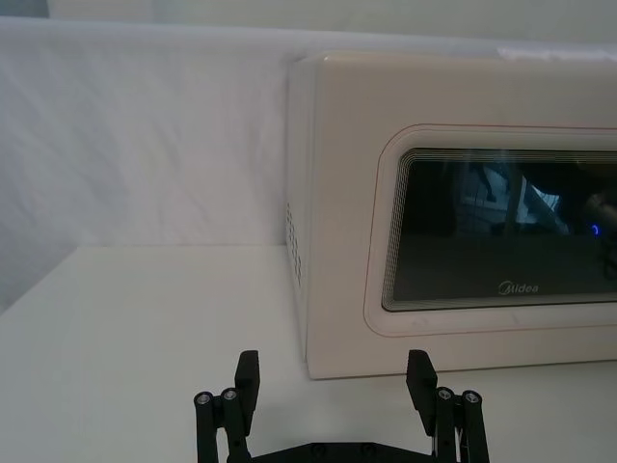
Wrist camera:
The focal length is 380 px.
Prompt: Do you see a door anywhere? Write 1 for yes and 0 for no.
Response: 1

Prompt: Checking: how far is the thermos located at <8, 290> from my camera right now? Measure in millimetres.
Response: Not visible.

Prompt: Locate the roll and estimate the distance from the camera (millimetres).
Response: Not in frame.

